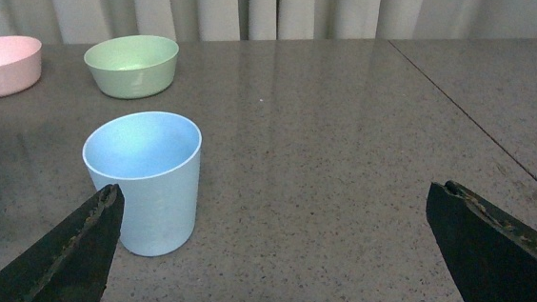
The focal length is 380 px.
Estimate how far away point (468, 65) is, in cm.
54.9
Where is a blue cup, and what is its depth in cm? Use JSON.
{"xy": [144, 178], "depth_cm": 21.7}
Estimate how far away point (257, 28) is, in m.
0.641
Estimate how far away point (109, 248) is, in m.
0.092
